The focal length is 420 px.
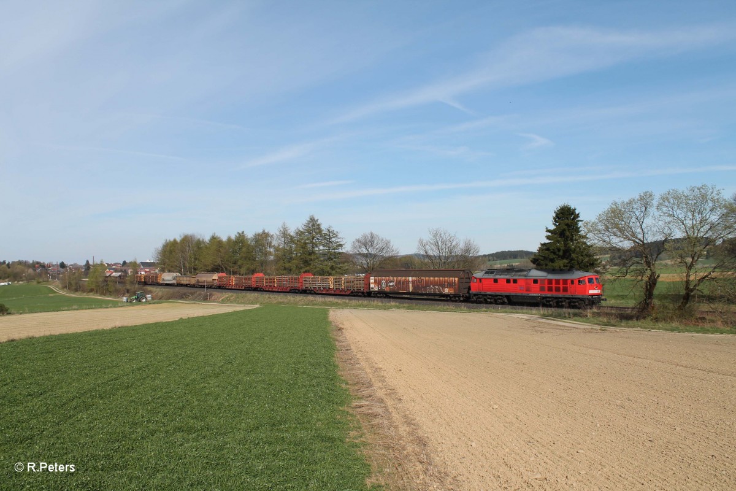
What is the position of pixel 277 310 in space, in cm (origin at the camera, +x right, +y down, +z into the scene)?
(-816, 584, 3825)

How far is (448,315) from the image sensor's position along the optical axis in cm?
3650

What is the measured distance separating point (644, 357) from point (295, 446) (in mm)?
14732

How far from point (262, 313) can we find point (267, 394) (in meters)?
24.1

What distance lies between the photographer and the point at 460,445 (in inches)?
309

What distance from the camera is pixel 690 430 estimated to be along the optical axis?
823cm

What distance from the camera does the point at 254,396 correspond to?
9.49 metres

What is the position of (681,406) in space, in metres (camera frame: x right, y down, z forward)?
(7.19, 3.69, 9.73)

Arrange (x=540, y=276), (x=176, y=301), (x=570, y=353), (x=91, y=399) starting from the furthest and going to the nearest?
(x=176, y=301)
(x=540, y=276)
(x=570, y=353)
(x=91, y=399)

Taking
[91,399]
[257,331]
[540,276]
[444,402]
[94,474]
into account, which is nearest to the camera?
[94,474]

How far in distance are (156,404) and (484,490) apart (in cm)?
631

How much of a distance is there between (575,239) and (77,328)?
52.4 m

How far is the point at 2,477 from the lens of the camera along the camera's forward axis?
5.20m

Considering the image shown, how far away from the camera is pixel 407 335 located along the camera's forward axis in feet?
77.4

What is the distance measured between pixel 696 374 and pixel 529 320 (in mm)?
19973

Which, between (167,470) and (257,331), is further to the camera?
(257,331)

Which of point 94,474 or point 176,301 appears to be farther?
point 176,301

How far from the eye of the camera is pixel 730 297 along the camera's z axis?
1080 inches

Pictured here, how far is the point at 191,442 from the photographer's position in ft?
22.1

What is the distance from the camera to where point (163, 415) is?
782cm

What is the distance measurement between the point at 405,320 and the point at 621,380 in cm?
2073

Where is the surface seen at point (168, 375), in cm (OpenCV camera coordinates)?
(-506, 331, 1077)

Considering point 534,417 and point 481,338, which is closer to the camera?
point 534,417
